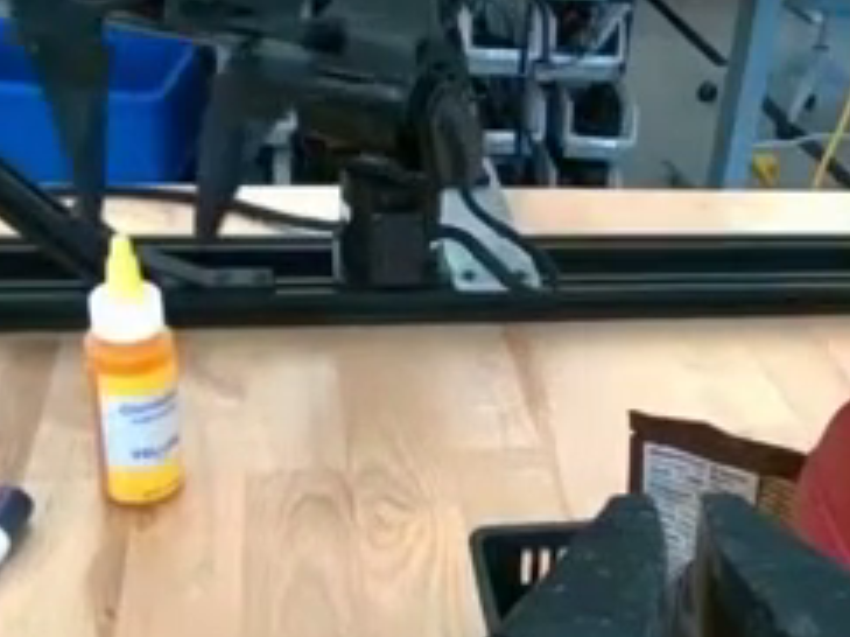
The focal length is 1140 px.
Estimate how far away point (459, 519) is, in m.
0.50
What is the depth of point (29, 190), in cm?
56.1
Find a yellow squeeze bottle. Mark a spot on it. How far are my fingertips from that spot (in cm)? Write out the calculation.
Where the fingertips would meet: at (670, 543), depth ≈ 10.9 cm
Yellow squeeze bottle: at (131, 341), depth ≈ 44.3 cm
Ahead = object depth - fingertip depth = 44.3 - 10.9 = 33.4 cm
Right of the fingertips ≈ -17.9 cm
Down from the fingertips ≈ -2.2 cm
Distance = sqrt(ahead^2 + right^2 + down^2) = sqrt(33.4^2 + (-17.9)^2 + (-2.2)^2) = 38.0 cm
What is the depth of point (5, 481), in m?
0.49
